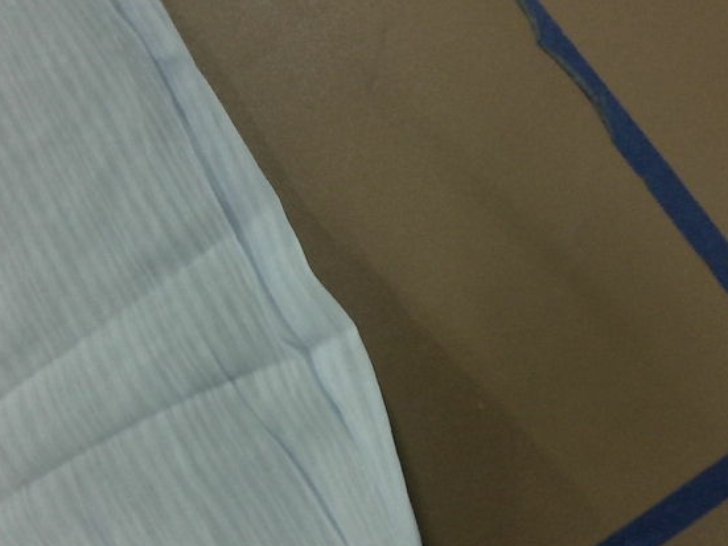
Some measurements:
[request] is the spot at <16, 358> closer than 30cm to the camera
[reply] yep
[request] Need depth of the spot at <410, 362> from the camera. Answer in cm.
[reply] approximately 19.0cm
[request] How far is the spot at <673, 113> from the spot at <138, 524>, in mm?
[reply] approximately 212mm
